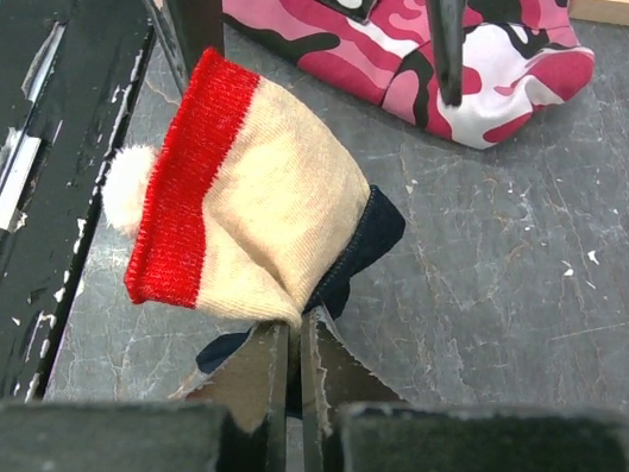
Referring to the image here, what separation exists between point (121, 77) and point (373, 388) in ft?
1.20

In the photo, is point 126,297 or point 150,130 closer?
point 126,297

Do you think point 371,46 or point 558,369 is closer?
point 558,369

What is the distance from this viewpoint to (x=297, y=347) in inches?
4.42

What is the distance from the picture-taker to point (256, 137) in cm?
12.9

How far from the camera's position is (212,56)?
0.425 feet

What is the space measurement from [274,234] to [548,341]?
289mm

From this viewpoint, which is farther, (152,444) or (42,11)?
(42,11)

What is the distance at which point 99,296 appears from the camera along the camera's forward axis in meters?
0.32

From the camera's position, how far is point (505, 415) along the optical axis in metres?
0.03

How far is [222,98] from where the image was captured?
12.8 cm

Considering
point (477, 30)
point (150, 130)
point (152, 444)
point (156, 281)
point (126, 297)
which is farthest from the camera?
point (477, 30)

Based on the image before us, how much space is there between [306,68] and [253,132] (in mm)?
285

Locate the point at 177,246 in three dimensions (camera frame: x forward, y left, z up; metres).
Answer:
(0.117, 0.031, -0.002)

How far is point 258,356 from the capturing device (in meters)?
0.10

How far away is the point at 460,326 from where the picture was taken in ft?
1.13

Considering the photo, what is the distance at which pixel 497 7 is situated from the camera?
1.349ft

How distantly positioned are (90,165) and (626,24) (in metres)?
0.47

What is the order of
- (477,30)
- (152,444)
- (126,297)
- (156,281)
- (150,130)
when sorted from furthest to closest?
(477,30), (150,130), (126,297), (156,281), (152,444)

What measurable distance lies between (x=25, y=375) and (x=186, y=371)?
0.09 m

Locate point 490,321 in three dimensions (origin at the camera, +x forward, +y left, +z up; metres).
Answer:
(0.350, -0.119, -0.058)

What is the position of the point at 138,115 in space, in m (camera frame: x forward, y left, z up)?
(0.373, 0.128, 0.087)

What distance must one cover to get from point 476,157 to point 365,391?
348 millimetres
